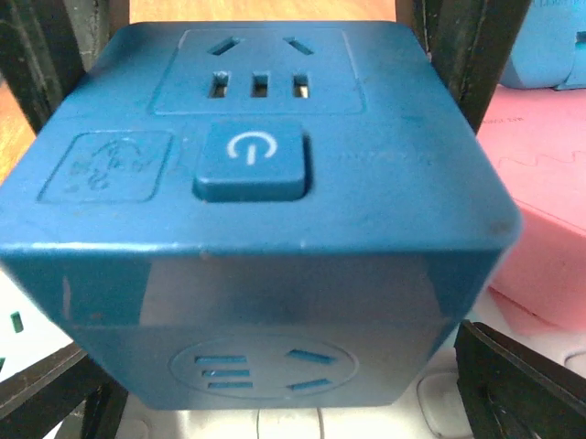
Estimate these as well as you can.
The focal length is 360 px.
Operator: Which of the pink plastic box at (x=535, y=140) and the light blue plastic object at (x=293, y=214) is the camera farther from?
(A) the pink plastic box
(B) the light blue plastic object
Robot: (A)
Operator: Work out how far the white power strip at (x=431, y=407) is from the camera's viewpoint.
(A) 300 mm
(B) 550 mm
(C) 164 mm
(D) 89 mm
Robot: (D)
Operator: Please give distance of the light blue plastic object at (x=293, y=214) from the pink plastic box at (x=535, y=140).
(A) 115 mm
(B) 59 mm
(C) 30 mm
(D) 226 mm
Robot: (A)
